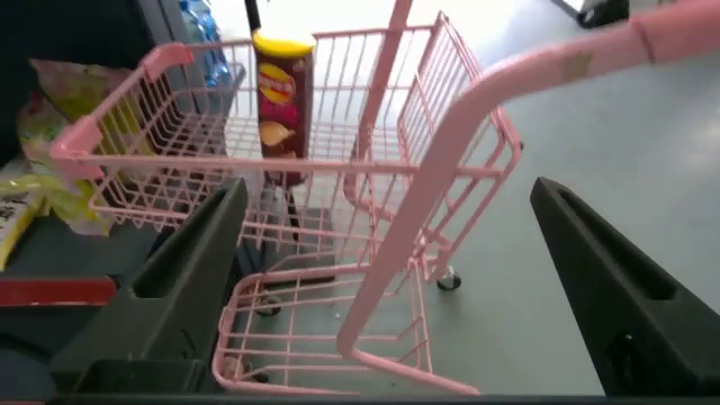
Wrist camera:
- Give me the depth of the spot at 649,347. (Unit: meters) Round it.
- 0.07 m
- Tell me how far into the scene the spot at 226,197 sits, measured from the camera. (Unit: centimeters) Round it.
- 12 cm
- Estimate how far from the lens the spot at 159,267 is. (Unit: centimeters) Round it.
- 9 cm
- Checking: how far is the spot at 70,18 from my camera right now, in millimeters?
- 531 mm
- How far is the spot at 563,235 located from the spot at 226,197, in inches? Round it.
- 4 in
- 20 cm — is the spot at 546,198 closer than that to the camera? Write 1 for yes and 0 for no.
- 1
